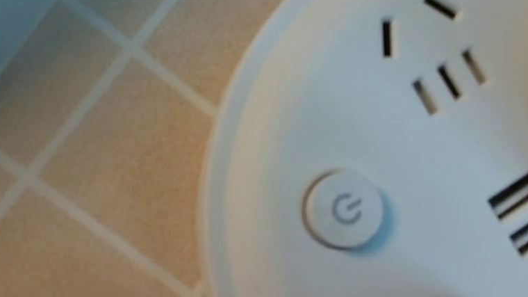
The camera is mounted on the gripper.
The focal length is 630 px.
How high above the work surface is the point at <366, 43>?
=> It's 31 mm up.
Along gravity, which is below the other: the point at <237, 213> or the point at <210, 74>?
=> It's the point at <210, 74>.
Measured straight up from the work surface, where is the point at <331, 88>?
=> Its height is 30 mm.
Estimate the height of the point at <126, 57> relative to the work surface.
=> Its height is 0 mm.
